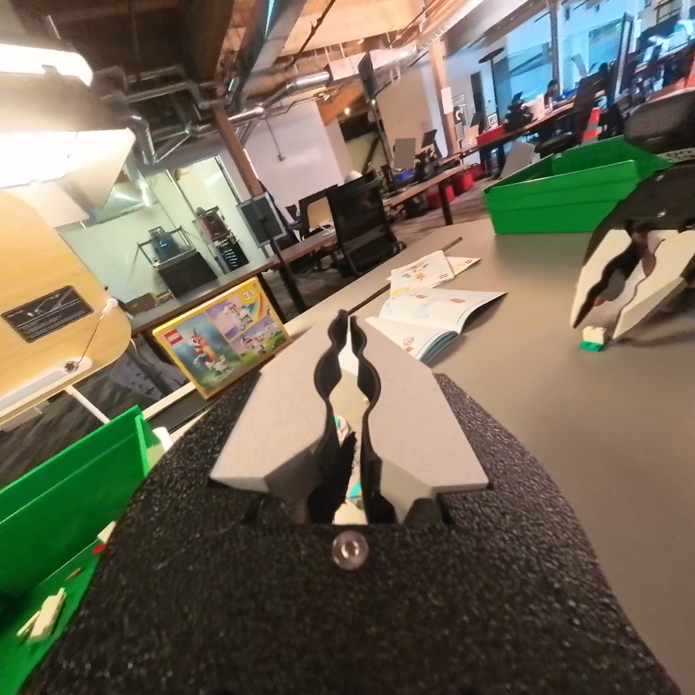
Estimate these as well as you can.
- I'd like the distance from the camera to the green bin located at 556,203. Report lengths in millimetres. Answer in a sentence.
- The green bin located at 556,203 appears at a camera distance of 516 mm.
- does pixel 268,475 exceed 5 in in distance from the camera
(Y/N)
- N
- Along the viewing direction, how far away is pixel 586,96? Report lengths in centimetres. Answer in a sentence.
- The depth of pixel 586,96 is 338.7 cm.
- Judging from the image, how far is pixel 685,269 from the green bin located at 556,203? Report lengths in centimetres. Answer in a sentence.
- The distance separating pixel 685,269 and the green bin located at 556,203 is roughly 35.0 cm.
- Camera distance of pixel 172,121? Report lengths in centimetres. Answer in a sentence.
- Pixel 172,121 lies at roughly 444.8 cm from the camera.
